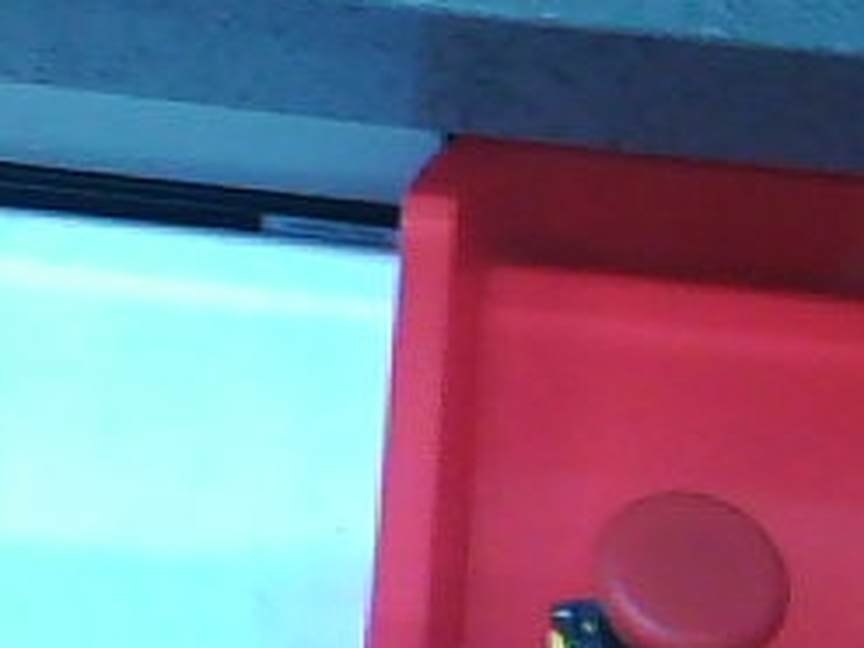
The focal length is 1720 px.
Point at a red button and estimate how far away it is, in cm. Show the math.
Position in the image: (694, 583)
Opposite edges: (596, 579), (785, 579)
Size in pixels = 785 - 596 = 189 px
Real size ≈ 3.6 cm
Distance from the camera = focal length * real size / size in pixels = 1720 * 3.6 / 189 = 32.8 cm
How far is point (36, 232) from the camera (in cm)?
47.4
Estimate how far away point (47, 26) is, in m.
0.408
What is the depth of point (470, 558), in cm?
41.7
